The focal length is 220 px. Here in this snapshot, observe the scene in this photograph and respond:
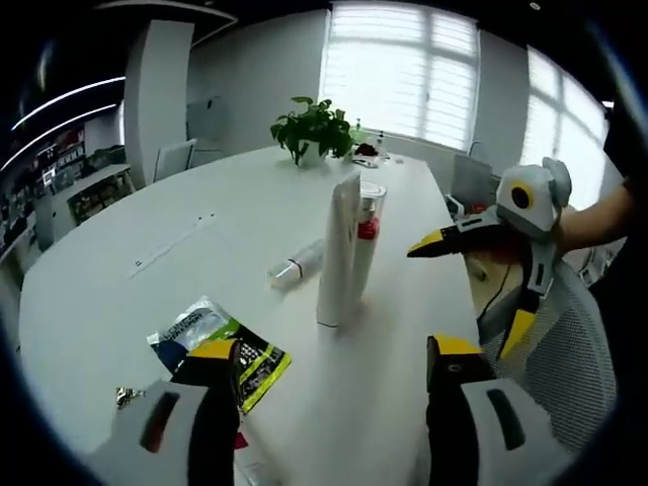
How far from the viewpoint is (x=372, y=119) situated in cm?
206.5

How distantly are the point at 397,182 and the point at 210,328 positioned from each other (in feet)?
2.833

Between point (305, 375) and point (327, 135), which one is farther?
point (327, 135)

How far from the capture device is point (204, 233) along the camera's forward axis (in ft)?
1.346

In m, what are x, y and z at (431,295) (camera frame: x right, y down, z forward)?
(0.170, 0.087, 0.316)

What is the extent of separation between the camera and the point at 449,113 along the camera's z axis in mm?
1726

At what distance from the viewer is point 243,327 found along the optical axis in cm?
23.6

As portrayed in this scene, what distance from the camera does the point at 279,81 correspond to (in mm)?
2058

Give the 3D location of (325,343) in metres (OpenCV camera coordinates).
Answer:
(-0.004, 0.122, 0.237)

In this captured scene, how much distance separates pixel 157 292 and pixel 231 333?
16.3cm

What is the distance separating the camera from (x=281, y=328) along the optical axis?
24.8cm

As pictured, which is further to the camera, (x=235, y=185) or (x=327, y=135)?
(x=327, y=135)

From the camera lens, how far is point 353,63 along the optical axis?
69.67 inches

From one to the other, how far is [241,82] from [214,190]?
2672mm

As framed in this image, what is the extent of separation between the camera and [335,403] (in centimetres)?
17.3

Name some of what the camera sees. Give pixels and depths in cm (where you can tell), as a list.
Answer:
- green-and-black sachet (259,366): 19.8 cm
- red-collared pump bottle (367,243): 21.9 cm
- potted plant (316,127): 79.2 cm
- white table (122,273)
- white tube (337,248): 16.1 cm
- small capped tube (297,266): 31.2 cm

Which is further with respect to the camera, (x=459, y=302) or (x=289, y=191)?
(x=289, y=191)

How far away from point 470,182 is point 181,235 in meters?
1.844
